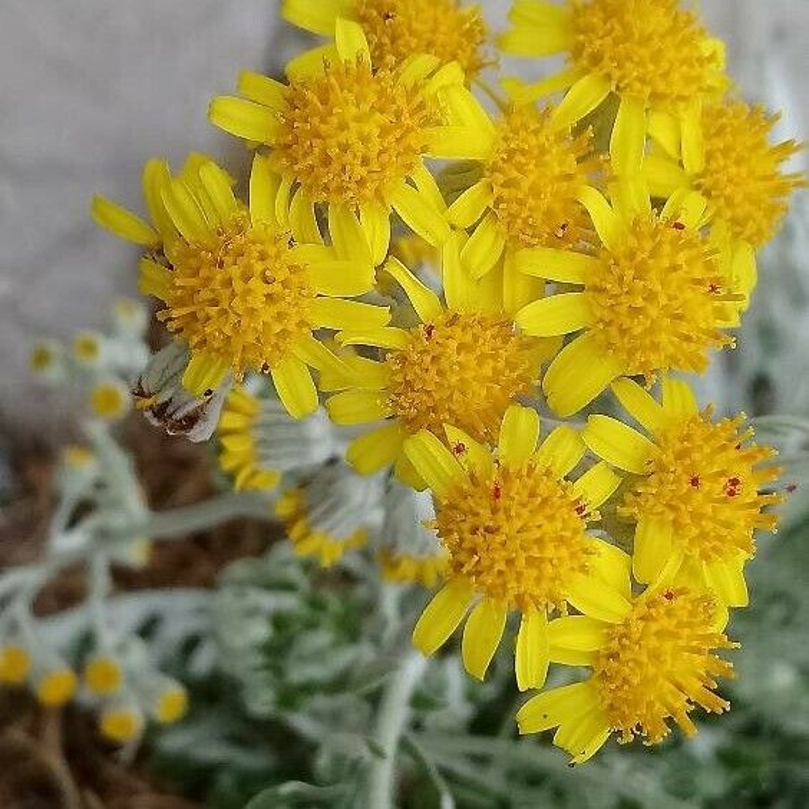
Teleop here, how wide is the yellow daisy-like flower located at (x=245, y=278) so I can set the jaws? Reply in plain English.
Roughly 0.014 meters.
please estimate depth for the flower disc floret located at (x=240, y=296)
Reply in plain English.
0.091 meters, roughly.
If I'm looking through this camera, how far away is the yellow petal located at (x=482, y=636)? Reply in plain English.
The yellow petal located at (x=482, y=636) sits about 0.093 meters away.
